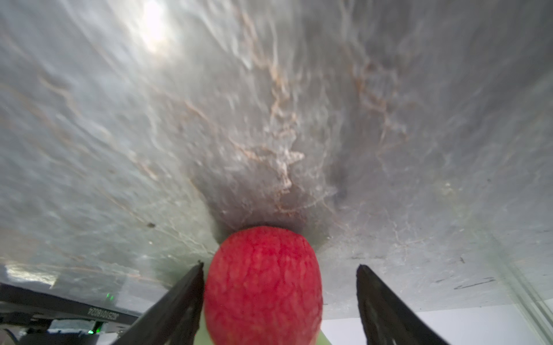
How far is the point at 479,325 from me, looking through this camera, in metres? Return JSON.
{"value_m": 0.424}
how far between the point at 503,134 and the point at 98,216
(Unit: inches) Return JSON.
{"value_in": 6.0}
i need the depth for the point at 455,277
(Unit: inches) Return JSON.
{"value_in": 7.8}
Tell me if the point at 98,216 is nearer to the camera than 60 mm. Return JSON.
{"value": false}
